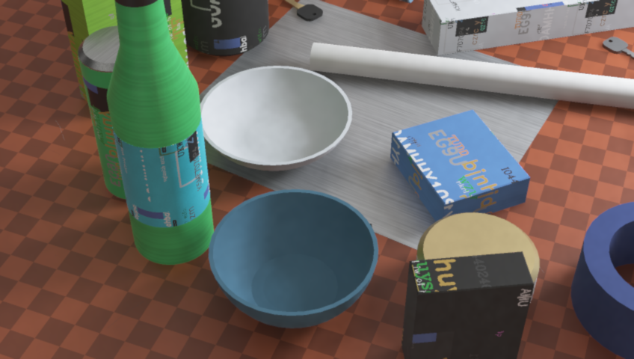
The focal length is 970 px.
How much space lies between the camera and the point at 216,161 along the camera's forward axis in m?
0.795

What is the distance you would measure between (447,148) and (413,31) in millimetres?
200

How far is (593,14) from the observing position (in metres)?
0.908

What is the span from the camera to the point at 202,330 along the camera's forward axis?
0.671 m

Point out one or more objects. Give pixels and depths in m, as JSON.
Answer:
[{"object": "box", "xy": [466, 307], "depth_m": 0.596}, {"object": "key", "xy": [617, 46], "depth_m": 0.904}]

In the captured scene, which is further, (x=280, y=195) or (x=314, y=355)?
(x=280, y=195)

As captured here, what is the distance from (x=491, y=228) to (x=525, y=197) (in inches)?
3.03

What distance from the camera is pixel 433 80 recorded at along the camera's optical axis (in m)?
0.853

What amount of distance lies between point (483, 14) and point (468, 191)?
0.729 ft

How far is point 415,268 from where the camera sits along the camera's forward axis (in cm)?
59.7

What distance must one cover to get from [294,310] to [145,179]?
0.452 feet

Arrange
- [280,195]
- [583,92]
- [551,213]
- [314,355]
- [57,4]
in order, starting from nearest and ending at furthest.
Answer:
1. [314,355]
2. [280,195]
3. [551,213]
4. [583,92]
5. [57,4]

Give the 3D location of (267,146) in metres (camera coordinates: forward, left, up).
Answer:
(0.802, 0.041, 0.027)

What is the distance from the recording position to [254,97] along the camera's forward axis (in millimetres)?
836

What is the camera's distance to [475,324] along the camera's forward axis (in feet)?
2.002

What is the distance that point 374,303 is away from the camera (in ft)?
2.259

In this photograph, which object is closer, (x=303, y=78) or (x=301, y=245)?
(x=301, y=245)

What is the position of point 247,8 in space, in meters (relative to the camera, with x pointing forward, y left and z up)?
(0.866, 0.062, 0.152)
